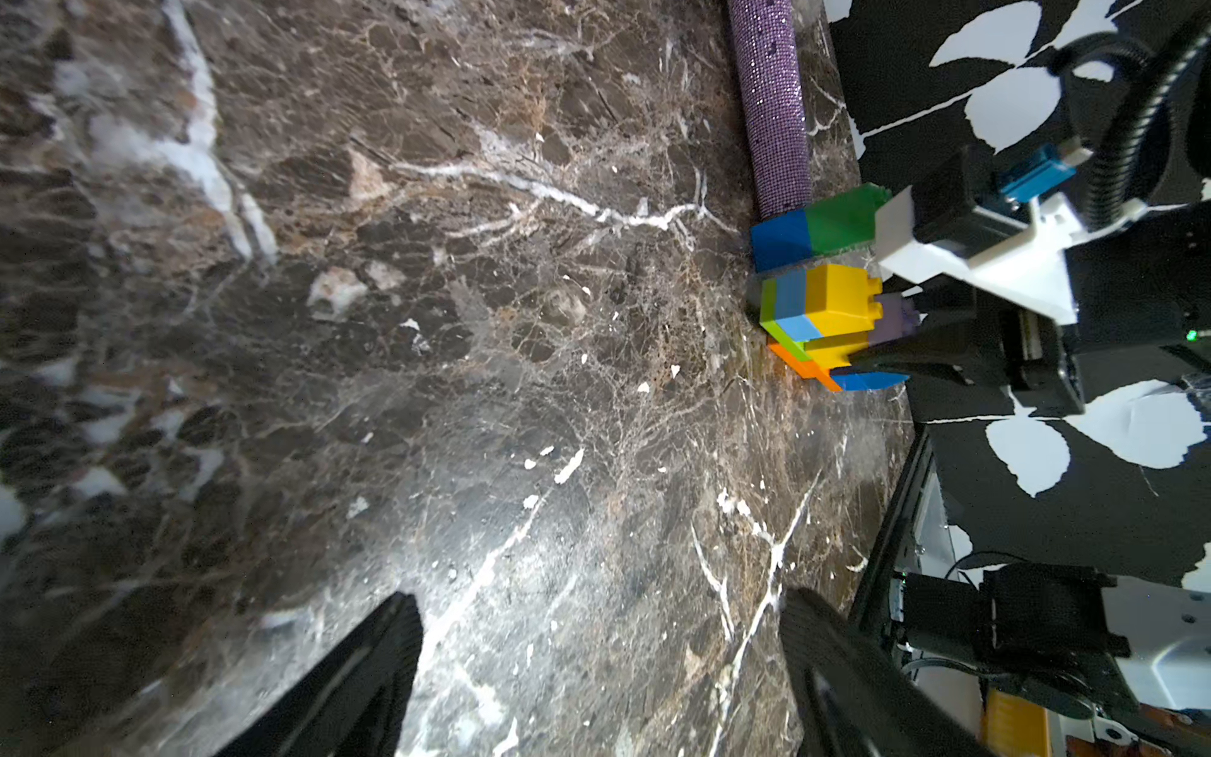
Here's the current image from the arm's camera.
Input: If this image were displayed normally, would the yellow block at (842, 308) show up on the right or left half? Format: JSON
Output: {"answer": "right"}
Input: If you convert top-origin pixel y to y-up coordinates using y' = height - y, which has the smaller y', the yellow block at (842, 308) or the glittery purple cylindrical microphone handle? Format: JSON
Output: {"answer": "the yellow block"}
